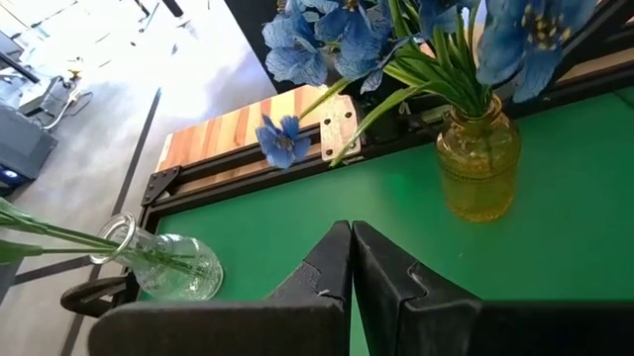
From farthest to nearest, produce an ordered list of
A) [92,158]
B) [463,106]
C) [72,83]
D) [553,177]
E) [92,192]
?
[72,83] → [92,158] → [92,192] → [553,177] → [463,106]

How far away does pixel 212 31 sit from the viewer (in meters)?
2.942

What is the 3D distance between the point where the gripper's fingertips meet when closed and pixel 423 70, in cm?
12.7

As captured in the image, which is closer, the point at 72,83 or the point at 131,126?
the point at 131,126

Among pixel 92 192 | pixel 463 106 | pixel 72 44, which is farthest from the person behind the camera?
pixel 72 44

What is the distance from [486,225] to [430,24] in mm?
213

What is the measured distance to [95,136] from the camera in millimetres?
2649

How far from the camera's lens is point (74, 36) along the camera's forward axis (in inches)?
154.04

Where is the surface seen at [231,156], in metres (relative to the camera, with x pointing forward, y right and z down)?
(0.475, -0.132, -0.036)

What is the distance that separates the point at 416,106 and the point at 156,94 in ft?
9.167

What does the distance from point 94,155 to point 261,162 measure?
2.626 meters

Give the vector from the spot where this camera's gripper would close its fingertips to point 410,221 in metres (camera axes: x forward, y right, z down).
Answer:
(0.223, 0.083, 0.023)

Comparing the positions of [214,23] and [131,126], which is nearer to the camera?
[131,126]

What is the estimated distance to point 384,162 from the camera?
0.385 metres

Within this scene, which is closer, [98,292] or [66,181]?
[98,292]

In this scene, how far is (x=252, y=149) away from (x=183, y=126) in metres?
1.981

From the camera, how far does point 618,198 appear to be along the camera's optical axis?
0.273 meters

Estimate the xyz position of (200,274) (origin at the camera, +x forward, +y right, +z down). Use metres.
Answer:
(0.350, -0.131, 0.102)

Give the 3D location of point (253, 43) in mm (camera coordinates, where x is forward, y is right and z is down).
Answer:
(1498, -315, -648)

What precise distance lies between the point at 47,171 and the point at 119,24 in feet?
7.252

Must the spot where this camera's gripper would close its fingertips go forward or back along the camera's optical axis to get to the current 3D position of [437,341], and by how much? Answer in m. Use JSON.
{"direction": "back", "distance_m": 0.066}

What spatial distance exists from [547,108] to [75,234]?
1.568 ft

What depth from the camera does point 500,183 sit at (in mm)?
253

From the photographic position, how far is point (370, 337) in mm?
80

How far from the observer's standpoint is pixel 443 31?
0.542 ft

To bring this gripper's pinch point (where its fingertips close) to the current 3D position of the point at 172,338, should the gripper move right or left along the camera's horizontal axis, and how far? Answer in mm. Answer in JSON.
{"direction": "left", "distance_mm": 27}

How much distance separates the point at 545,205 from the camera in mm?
291
